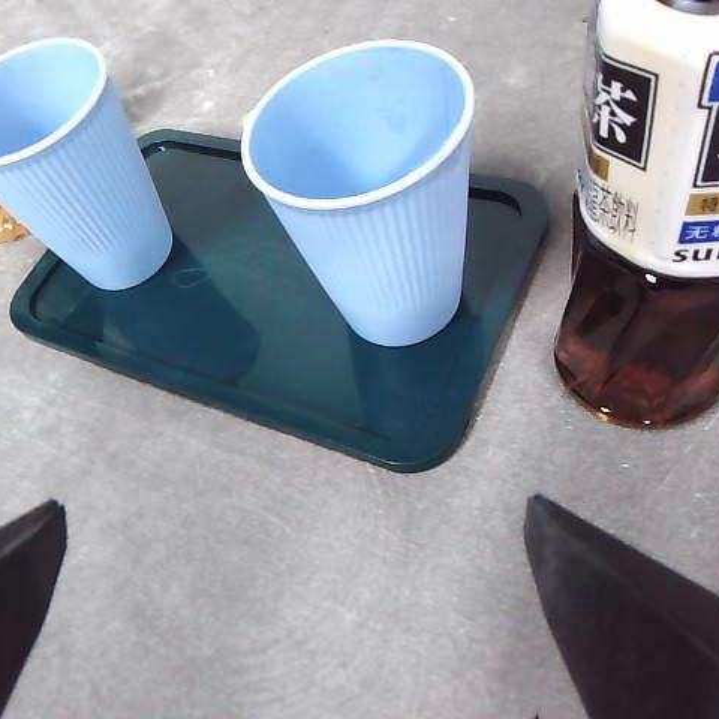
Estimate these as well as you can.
> Approach-axis distance from fingertips to the bottle at (x=664, y=306), please. Answer in mm. Tell me briefly.
91 mm in the pointing direction.
> Approach-axis distance from fingertips to the cup at (x=35, y=126), please. Answer in mm. Tell me briefly.
264 mm in the pointing direction.
> Approach-axis distance from fingertips to the tray at (x=231, y=328), please. Answer in mm. Tell me briefly.
225 mm in the pointing direction.
